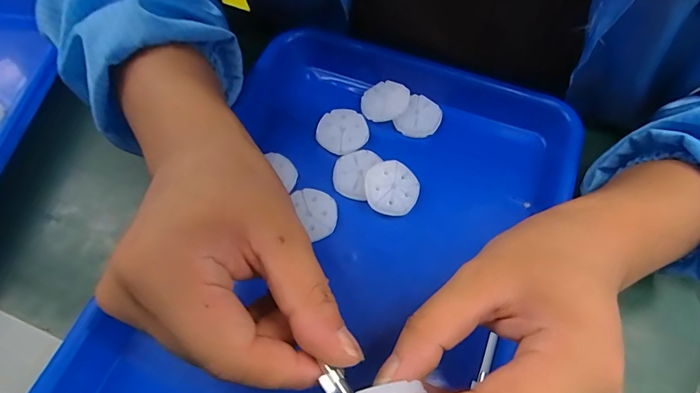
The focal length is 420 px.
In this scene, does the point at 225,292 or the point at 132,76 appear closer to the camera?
the point at 225,292

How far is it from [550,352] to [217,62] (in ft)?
0.87

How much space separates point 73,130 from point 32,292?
0.13 meters

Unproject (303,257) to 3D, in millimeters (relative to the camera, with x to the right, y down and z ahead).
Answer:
(-19, 26, 180)

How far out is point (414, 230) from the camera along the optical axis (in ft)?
0.99

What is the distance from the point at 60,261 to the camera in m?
0.30

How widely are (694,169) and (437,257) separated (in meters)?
0.16

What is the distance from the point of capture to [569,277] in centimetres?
15.9

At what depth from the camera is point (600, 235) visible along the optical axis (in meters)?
0.18

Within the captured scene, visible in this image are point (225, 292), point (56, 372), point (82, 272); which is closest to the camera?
point (225, 292)

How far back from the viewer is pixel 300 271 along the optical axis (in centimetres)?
17.6

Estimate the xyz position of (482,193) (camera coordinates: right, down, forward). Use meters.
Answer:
(0.100, -0.002, 0.306)

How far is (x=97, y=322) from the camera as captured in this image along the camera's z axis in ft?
0.82

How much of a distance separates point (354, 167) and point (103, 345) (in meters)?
0.19

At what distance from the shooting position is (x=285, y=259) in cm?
17.8

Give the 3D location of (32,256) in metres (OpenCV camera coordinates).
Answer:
(-0.208, 0.040, 0.303)

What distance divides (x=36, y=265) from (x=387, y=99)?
0.27m

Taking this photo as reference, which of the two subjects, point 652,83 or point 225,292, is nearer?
point 225,292

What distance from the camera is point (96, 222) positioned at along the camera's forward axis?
12.35 inches

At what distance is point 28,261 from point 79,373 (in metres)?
0.10

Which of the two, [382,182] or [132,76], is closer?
[132,76]

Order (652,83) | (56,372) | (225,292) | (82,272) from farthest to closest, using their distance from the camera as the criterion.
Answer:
1. (82,272)
2. (652,83)
3. (56,372)
4. (225,292)

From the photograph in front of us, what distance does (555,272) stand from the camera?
6.40 inches
